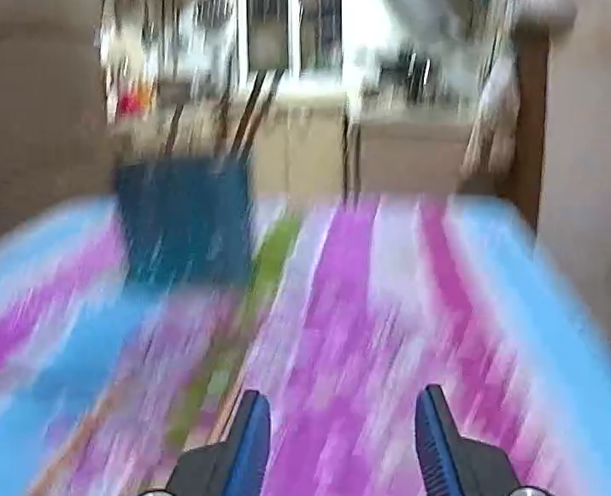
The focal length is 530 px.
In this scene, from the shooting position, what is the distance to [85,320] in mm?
485

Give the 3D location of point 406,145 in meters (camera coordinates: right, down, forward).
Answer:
(0.357, -0.369, 1.831)

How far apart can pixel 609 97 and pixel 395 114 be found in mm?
791

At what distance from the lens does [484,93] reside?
1.62 metres

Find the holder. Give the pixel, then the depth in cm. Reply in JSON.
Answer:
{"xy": [183, 225], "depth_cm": 50.9}

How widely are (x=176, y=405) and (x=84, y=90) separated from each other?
1246 millimetres

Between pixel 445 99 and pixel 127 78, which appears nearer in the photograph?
pixel 445 99

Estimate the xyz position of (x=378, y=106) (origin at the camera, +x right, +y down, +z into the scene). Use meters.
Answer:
(0.305, -0.612, 2.184)

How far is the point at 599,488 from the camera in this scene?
9.84 inches

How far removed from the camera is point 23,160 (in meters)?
1.10

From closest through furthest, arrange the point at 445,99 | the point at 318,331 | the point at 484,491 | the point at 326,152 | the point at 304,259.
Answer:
the point at 484,491
the point at 318,331
the point at 304,259
the point at 445,99
the point at 326,152

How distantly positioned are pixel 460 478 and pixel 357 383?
0.30 meters

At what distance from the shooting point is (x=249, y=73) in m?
3.72

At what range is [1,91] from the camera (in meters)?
0.99

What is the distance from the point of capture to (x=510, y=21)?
4.801 feet

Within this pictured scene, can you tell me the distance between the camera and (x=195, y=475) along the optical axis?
0.09m

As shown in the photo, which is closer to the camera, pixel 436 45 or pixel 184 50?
pixel 436 45

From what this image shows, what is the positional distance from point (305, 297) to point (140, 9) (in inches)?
125.38
